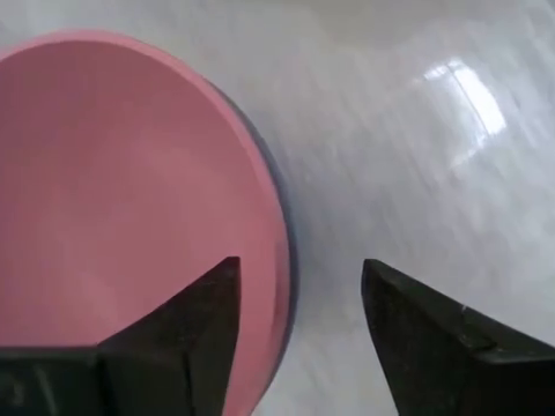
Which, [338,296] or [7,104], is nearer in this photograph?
[7,104]

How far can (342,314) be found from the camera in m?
0.182

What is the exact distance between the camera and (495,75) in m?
0.162

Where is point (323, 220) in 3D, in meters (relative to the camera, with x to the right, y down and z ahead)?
(0.022, 0.006, 0.185)

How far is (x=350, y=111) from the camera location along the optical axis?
181 mm

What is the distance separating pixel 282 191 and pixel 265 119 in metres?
0.038

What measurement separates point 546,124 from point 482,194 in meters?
0.037

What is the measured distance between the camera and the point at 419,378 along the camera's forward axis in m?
0.073

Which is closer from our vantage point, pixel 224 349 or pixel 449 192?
pixel 224 349

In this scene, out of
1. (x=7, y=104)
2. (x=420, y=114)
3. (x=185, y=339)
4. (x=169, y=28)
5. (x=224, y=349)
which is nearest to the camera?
(x=185, y=339)

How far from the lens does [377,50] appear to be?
0.177 meters

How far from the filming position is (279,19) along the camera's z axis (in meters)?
0.191

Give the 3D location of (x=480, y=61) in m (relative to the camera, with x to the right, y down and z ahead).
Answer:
(0.088, -0.063, 0.164)

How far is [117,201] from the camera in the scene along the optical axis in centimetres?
18.3

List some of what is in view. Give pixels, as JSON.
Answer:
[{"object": "blue bowl", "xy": [294, 274]}]

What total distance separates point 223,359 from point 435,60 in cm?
15.6

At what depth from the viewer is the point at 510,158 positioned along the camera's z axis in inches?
6.33

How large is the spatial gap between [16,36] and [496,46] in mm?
288
